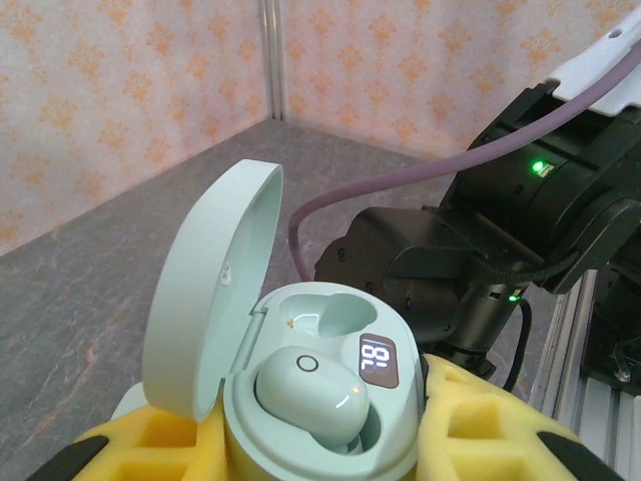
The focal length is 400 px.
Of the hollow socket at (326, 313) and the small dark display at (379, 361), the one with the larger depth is the hollow socket.
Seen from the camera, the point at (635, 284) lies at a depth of 423 millimetres.
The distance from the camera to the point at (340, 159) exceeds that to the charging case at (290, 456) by 743 millimetres.
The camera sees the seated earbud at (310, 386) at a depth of 68 millimetres.
